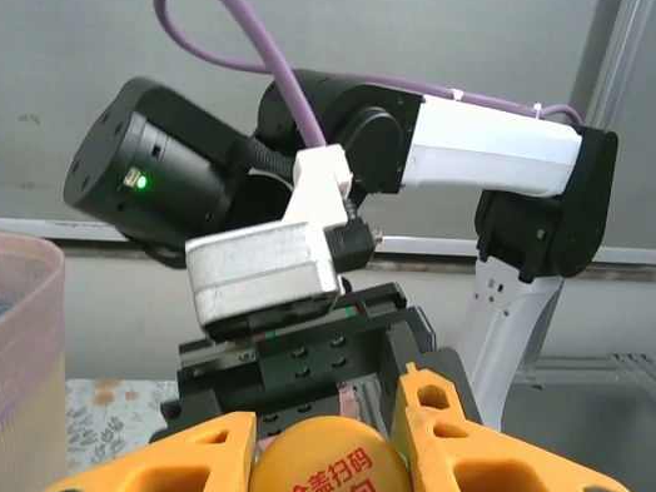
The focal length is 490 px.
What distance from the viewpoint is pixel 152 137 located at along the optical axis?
0.681 ft

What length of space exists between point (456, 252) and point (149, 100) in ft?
2.349

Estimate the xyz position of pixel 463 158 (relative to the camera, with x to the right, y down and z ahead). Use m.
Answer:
(0.086, -0.056, 0.315)

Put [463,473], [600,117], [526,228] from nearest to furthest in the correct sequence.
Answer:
[463,473] < [526,228] < [600,117]

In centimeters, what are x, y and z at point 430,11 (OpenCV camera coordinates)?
(14.6, -33.4, 70.6)

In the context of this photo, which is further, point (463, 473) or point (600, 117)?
point (600, 117)

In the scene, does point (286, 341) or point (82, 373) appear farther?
point (82, 373)

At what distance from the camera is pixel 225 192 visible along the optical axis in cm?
23.2

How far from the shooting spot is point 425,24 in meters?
0.711

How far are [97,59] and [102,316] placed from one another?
423mm

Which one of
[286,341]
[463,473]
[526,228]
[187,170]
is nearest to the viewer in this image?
[463,473]

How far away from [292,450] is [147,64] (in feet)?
2.317

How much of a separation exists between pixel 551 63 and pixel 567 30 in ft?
0.161

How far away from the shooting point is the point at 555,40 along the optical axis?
0.746 meters

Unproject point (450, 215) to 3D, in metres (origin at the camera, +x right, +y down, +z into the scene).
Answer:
(0.206, -0.051, 0.837)

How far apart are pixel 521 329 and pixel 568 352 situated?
25.15 inches

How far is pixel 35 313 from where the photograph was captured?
393 mm

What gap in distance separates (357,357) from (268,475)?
0.396 ft

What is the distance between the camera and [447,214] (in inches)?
32.90

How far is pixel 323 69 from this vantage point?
0.717 meters

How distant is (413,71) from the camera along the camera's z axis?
2.409 feet

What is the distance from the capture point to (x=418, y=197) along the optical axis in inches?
32.10

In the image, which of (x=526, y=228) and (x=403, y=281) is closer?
(x=526, y=228)
